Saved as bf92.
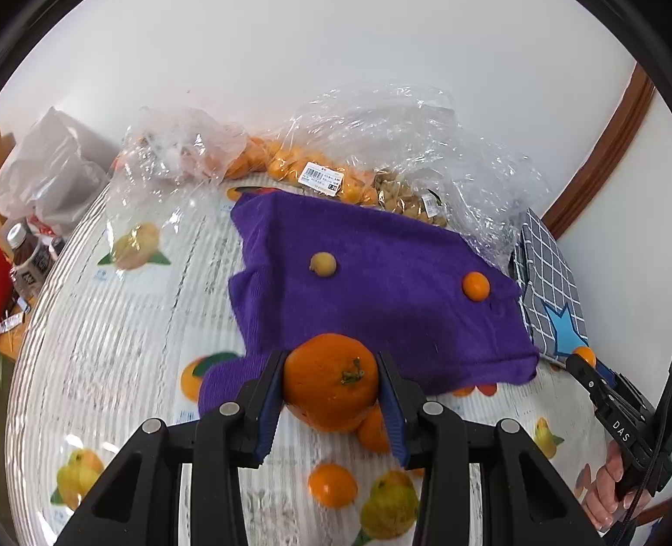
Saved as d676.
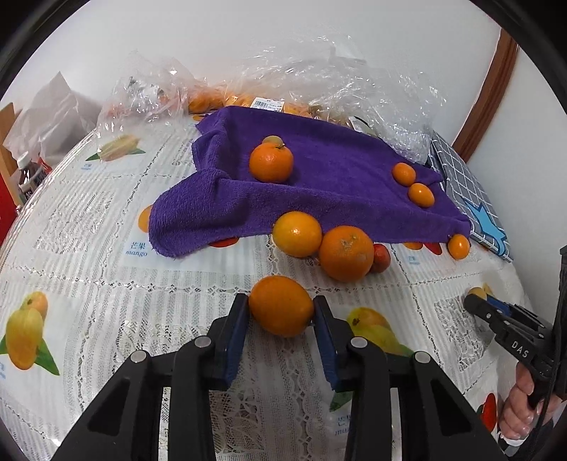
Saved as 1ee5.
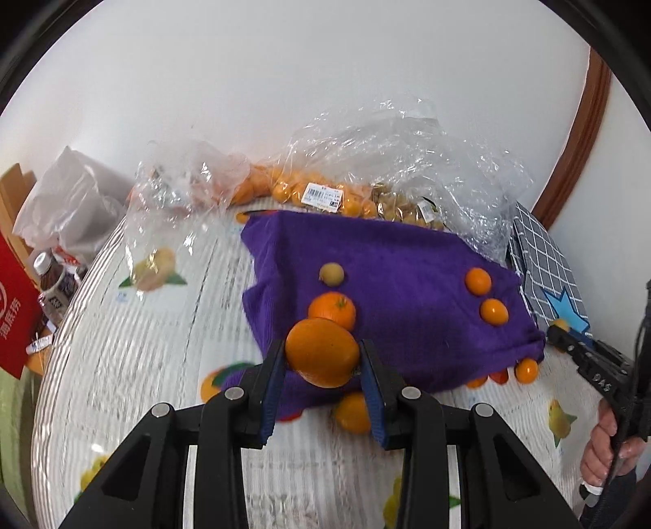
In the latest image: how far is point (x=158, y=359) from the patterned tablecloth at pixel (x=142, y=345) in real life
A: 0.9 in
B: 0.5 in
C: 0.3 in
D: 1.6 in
A
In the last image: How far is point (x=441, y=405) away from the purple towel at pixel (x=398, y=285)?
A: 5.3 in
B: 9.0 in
B
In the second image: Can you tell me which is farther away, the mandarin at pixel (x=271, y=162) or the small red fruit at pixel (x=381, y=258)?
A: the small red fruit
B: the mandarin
B
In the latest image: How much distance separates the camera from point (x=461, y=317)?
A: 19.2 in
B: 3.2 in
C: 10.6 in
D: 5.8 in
C
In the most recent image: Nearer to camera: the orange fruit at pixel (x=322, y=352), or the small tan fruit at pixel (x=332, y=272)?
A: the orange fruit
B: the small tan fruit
A
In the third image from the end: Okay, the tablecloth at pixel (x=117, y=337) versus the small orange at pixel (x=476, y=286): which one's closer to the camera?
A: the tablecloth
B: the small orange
A
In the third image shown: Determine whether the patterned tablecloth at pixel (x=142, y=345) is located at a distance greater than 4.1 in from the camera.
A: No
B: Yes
B
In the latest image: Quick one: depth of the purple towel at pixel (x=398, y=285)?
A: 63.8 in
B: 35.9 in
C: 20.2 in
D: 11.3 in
D
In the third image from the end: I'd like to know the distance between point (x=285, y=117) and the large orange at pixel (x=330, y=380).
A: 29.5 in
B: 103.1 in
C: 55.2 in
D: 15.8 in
D
